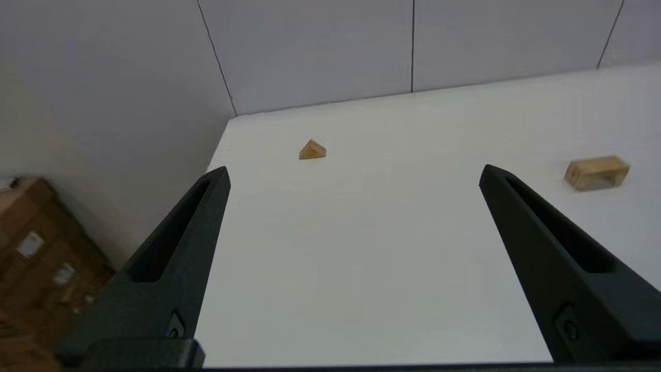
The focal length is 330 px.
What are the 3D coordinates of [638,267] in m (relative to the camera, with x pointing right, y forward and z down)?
(0.325, 0.355, 0.083)

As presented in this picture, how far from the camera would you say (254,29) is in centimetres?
64.4

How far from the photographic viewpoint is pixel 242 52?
67.1 centimetres

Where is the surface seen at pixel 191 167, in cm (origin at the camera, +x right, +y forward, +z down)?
(-37.0, 85.4, -6.0)

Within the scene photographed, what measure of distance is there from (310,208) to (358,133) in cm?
21.5

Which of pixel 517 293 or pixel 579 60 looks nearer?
pixel 517 293

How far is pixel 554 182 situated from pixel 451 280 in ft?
0.768

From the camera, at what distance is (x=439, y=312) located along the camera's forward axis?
0.343 metres

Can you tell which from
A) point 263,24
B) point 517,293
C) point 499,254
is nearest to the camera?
point 517,293

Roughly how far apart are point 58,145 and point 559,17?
1175mm

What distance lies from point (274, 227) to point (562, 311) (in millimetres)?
411

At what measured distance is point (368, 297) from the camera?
36.6 centimetres

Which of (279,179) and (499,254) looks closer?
(499,254)

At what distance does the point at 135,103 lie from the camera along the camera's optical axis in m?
0.737

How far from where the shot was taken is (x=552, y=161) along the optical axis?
50.4 centimetres

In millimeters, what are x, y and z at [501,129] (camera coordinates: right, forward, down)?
(295, 588, -109)

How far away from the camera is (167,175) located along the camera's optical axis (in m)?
0.873

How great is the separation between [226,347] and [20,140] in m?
0.871

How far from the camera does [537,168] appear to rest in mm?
496

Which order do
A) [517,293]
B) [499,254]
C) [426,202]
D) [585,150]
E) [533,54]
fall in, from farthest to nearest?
[533,54] > [585,150] > [426,202] > [499,254] > [517,293]

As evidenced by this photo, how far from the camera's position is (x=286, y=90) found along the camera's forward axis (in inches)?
28.56

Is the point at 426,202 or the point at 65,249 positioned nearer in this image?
the point at 426,202

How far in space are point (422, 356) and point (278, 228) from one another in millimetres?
246
